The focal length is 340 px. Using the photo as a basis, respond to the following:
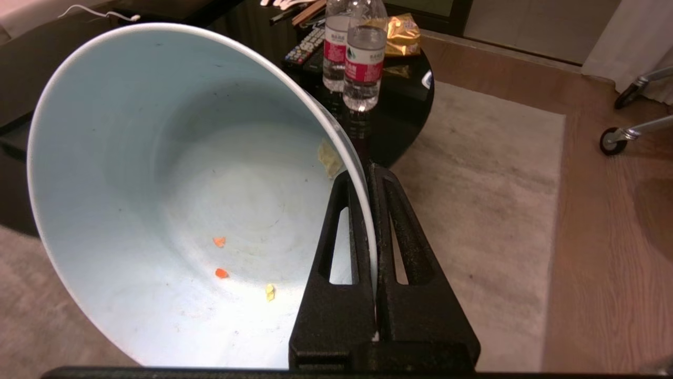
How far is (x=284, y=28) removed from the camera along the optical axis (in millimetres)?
862

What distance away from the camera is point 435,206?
1055mm

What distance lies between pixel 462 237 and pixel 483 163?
0.346m

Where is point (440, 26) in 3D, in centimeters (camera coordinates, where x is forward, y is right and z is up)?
(180.8, 56.1, 89.8)

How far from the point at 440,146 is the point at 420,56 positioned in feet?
1.698

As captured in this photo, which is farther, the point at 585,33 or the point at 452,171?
the point at 585,33

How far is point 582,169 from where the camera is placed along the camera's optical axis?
119.1 cm

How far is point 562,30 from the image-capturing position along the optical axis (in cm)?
188.9

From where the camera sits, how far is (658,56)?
141.1 cm

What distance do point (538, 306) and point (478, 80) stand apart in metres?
1.095

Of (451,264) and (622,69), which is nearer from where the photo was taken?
(451,264)

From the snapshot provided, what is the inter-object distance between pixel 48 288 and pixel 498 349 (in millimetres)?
1094

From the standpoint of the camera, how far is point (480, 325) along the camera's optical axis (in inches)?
32.07

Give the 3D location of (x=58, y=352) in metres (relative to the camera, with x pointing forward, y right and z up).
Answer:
(0.732, -0.606, -0.348)

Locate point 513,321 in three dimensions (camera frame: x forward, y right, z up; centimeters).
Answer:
(81.9, 43.3, -31.4)

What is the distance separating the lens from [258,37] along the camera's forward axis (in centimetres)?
82.5

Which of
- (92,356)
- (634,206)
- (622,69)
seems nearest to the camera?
(92,356)

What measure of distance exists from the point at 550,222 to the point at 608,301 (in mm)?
254

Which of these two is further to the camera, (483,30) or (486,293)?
(483,30)

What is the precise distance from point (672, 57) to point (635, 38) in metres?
0.157

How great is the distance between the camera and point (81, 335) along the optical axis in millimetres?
756

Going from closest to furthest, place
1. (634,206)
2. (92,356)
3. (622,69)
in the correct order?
(92,356) → (634,206) → (622,69)

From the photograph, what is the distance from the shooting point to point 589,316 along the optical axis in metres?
0.834
